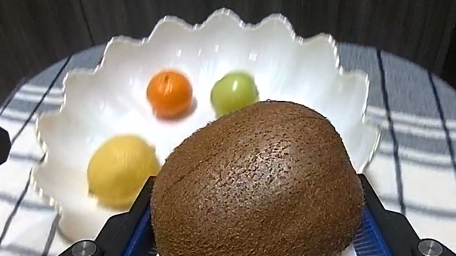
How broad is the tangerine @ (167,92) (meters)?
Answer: around 0.044 meters
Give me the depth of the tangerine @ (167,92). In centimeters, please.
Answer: around 32.5 centimeters
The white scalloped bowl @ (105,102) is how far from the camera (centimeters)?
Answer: around 32.7 centimeters
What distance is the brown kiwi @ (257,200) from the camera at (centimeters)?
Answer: around 7.8 centimeters
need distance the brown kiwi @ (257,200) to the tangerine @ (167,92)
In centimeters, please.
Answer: around 26.2 centimeters
